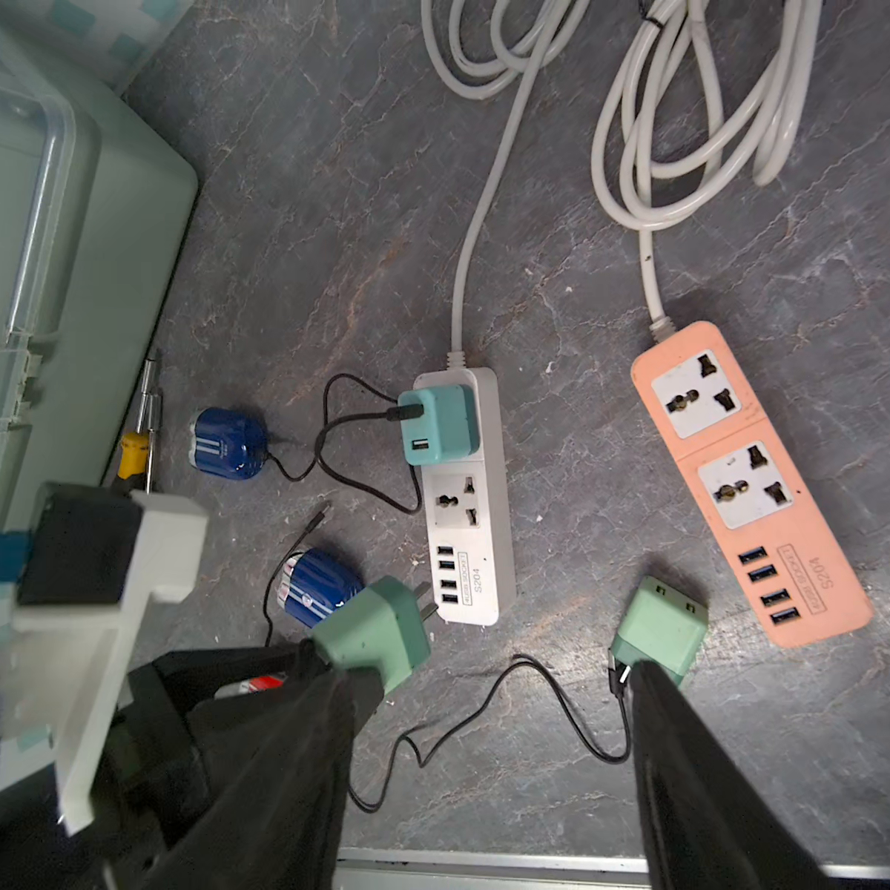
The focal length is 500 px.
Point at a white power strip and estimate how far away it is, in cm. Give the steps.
Position in the image: (464, 486)
Opposite edges: (424, 501), (507, 493)
Span in the image = √((507 - 424)² + (501 - 493)²) = 83 px
Physical span ≈ 5.7 cm
Distance = focal length · physical span / span in the image = 500 · 5.7 / 83 = 34.3 cm
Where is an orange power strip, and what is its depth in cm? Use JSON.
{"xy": [776, 539], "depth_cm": 25.2}
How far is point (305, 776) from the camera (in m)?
0.073
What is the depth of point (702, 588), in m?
0.298
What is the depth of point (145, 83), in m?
0.476
